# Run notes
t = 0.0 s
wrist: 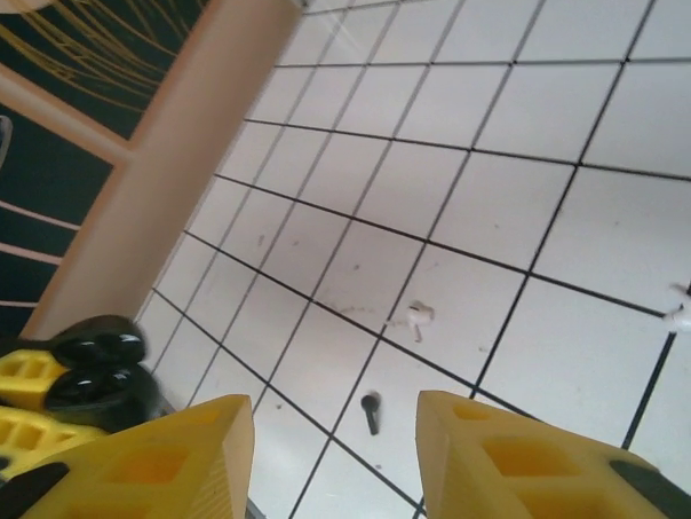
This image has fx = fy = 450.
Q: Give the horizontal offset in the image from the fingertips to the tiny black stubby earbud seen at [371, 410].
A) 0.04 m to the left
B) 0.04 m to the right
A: B
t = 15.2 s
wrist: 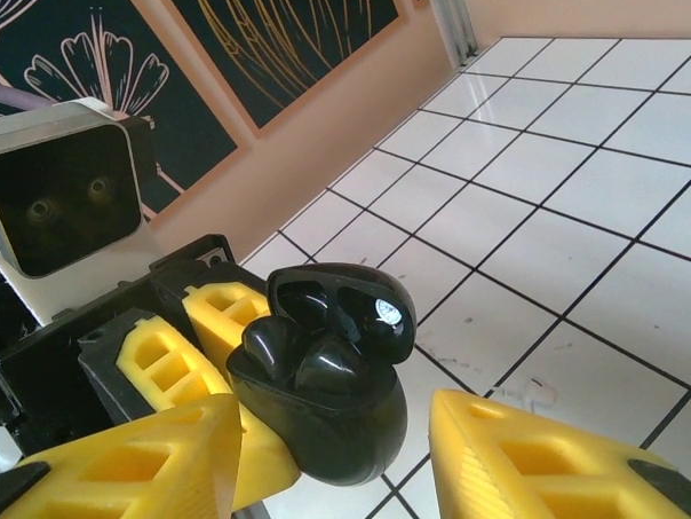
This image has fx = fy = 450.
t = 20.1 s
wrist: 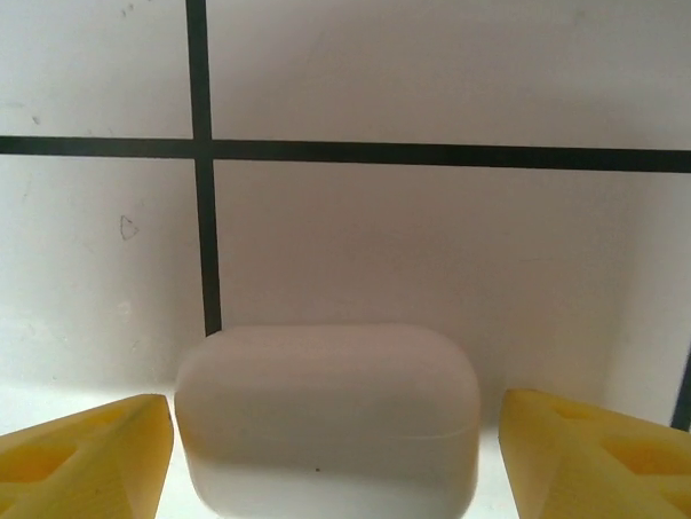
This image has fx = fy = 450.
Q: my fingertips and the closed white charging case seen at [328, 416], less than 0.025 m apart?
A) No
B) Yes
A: B
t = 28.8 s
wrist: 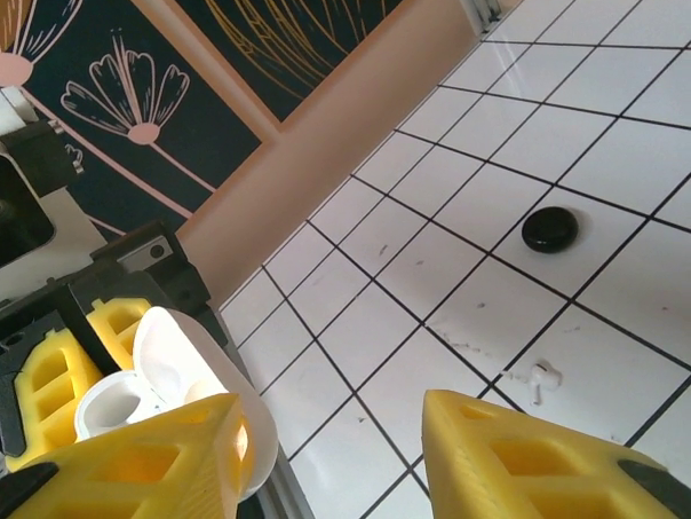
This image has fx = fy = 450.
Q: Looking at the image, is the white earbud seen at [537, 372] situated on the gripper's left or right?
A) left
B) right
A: B
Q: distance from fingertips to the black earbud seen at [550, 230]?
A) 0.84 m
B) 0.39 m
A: B
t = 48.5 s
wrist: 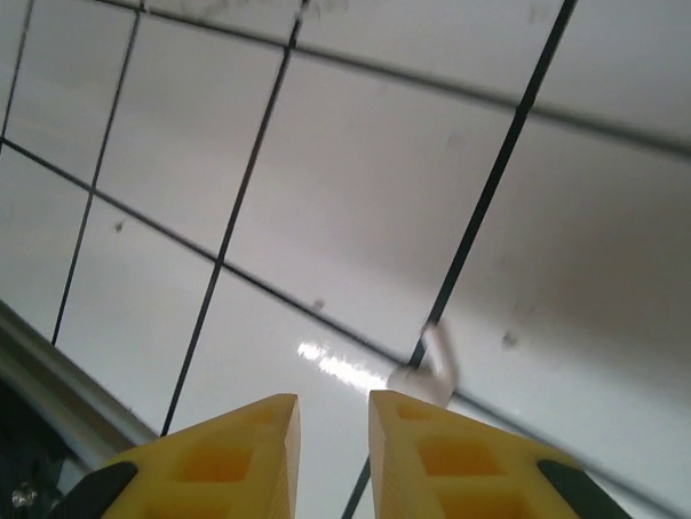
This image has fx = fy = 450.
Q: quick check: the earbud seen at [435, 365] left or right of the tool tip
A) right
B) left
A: A
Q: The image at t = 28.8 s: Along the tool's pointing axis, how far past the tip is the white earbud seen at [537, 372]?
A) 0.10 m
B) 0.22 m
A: B
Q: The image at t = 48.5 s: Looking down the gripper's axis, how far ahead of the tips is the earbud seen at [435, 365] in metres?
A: 0.06 m.
